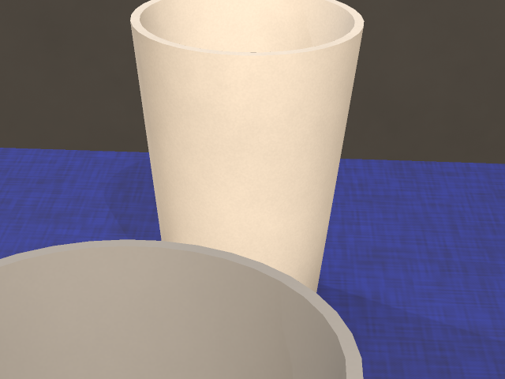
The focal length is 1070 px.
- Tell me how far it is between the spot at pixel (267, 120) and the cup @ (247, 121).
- about 6 mm
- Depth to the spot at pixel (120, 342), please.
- about 239 mm
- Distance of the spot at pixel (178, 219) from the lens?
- about 357 mm
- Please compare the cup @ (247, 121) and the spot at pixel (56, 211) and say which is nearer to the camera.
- the cup @ (247, 121)
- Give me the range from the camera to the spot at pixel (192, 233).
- about 356 mm
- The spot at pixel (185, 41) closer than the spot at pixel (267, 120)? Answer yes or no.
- no
